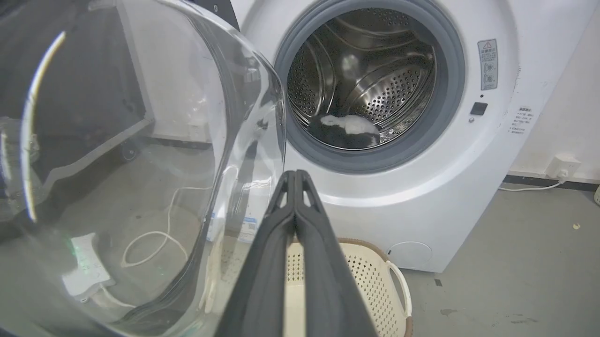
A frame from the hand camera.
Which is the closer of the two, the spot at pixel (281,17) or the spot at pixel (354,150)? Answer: The spot at pixel (281,17)
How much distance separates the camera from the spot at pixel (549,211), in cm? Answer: 86.2 centimeters
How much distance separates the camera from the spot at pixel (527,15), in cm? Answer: 30.3 centimeters
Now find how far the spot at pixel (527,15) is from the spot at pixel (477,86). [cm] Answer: 11.5 centimeters
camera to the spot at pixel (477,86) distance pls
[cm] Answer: 37.8 centimeters
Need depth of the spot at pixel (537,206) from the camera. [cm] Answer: 88.8 centimeters
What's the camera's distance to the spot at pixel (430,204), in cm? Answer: 49.8 centimeters
